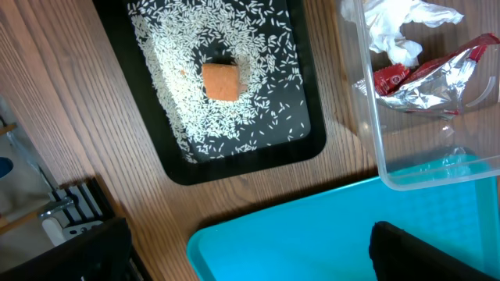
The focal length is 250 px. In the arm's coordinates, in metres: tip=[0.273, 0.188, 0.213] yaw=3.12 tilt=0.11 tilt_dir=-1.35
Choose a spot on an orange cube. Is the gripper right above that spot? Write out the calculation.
Orange cube: at (221, 74)
Where the gripper would land: (255, 107)
Gap right in the image ≈ -0.036 m
Gap up in the image ≈ 0.039 m
Image right, in the arm's axes = (cos(yaw), sin(yaw)) = (cos(3.12), sin(3.12)) = (-1.000, 0.022)
Image up, in the arm's axes = (-sin(yaw), cos(yaw)) = (-0.022, -1.000)
Move = gap right · image right + gap up · image up = -0.036 · (-1.000, 0.022) + 0.039 · (-0.022, -1.000) = (0.035, -0.040) m
Target = tip + move = (0.273, 0.188) + (0.035, -0.040) = (0.308, 0.148) m
Distance to move = √(0.035² + (-0.040)²) = 0.053 m
Lined up (within 0.02 m)? 0.053 ≥ 0.02, so no
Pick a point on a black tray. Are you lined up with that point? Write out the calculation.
Black tray: at (186, 172)
Where the gripper would land: (255, 107)
Gap right in the image ≈ -0.085 m
Gap up in the image ≈ -0.081 m
Image right, in the arm's axes = (cos(yaw), sin(yaw)) = (cos(3.12), sin(3.12)) = (-1.000, 0.022)
Image up, in the arm's axes = (-sin(yaw), cos(yaw)) = (-0.022, -1.000)
Move = gap right · image right + gap up · image up = -0.085 · (-1.000, 0.022) + (-0.081) · (-0.022, -1.000) = (0.087, 0.079) m
Target = tip + move = (0.273, 0.188) + (0.087, 0.079) = (0.360, 0.267) m
Distance to move = √(0.087² + 0.079²) = 0.118 m
Lined up (within 0.02 m)? 0.118 ≥ 0.02, so no
